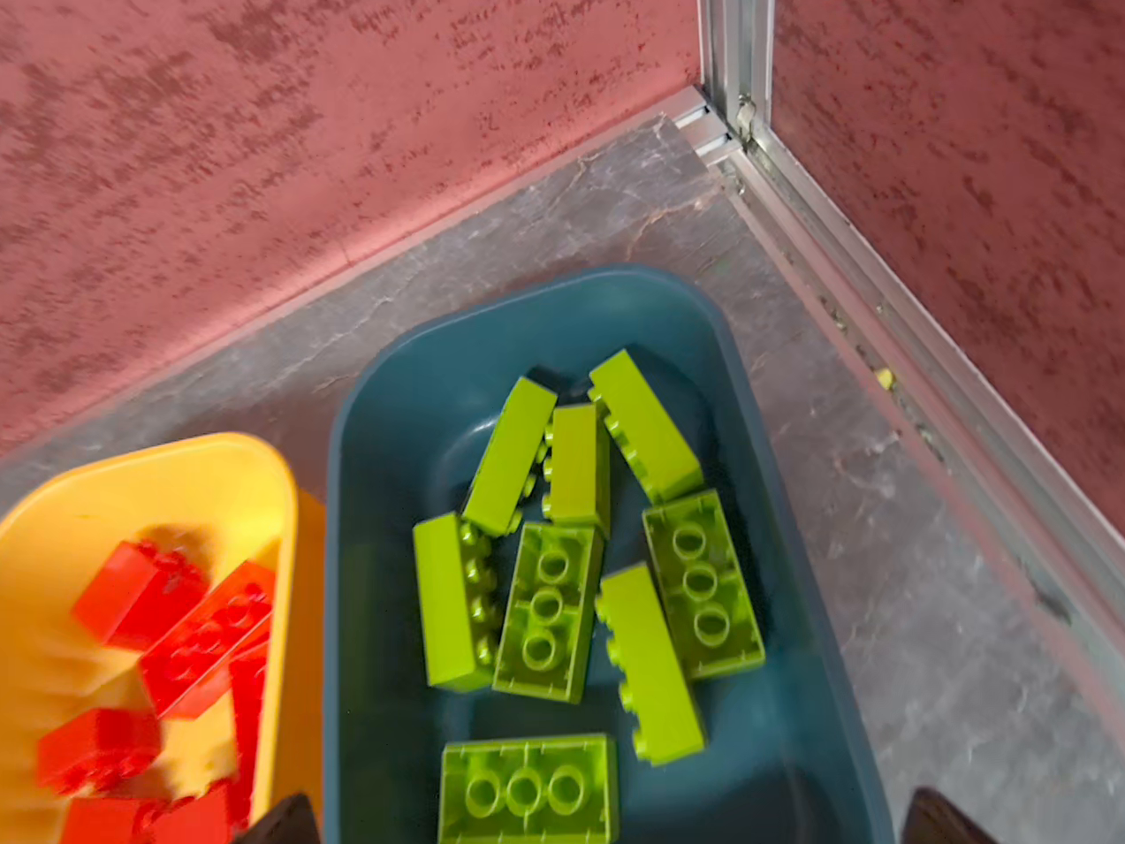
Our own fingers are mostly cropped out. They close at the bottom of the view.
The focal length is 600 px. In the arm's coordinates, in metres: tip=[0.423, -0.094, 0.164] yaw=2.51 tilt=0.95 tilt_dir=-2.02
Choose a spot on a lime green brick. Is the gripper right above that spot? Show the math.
Lime green brick: pixel (524, 793)
Spot straight below the gripper: (689, 817)
Gap right in the image ~ -0.059 m
Gap up in the image ~ 0.008 m
Image right, in the arm's axes = (cos(yaw), sin(yaw)) = (cos(2.51), sin(2.51)) = (-0.807, 0.590)
Image up, in the arm's axes = (-sin(yaw), cos(yaw)) = (-0.590, -0.807)
Move = gap right * image right + gap up * image up = -0.059 * (-0.807, 0.590) + 0.008 * (-0.590, -0.807) = (0.043, -0.041) m
Goal = tip + move = (0.423, -0.094) + (0.043, -0.041) = (0.466, -0.135) m
Distance to move = sqrt(0.043**2 + (-0.041)**2) = 0.059 m
Lined up (within 0.02 m)? 0.059 >= 0.02, so no
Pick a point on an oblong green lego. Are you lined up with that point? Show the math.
Oblong green lego: pixel (701, 583)
Spot straight below the gripper: (689, 817)
Gap right in the image ~ 0.012 m
Gap up in the image ~ 0.077 m
Image right, in the arm's axes = (cos(yaw), sin(yaw)) = (cos(2.51), sin(2.51)) = (-0.807, 0.590)
Image up, in the arm's axes = (-sin(yaw), cos(yaw)) = (-0.590, -0.807)
Move = gap right * image right + gap up * image up = 0.012 * (-0.807, 0.590) + 0.077 * (-0.590, -0.807) = (-0.055, -0.055) m
Goal = tip + move = (0.423, -0.094) + (-0.055, -0.055) = (0.368, -0.149) m
Distance to move = sqrt((-0.055)**2 + (-0.055)**2) = 0.078 m
Lined up (within 0.02 m)? 0.078 >= 0.02, so no
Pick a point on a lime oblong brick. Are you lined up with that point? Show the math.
Lime oblong brick: pixel (506, 476)
Spot straight below the gripper: (689, 817)
Gap right in the image ~ -0.067 m
Gap up in the image ~ 0.124 m
Image right, in the arm's axes = (cos(yaw), sin(yaw)) = (cos(2.51), sin(2.51)) = (-0.807, 0.590)
Image up, in the arm's axes = (-sin(yaw), cos(yaw)) = (-0.590, -0.807)
Move = gap right * image right + gap up * image up = -0.067 * (-0.807, 0.590) + 0.124 * (-0.590, -0.807) = (-0.019, -0.140) m
Goal = tip + move = (0.423, -0.094) + (-0.019, -0.140) = (0.404, -0.234) m
Distance to move = sqrt((-0.019)**2 + (-0.140)**2) = 0.141 m
Lined up (within 0.02 m)? 0.141 >= 0.02, so no
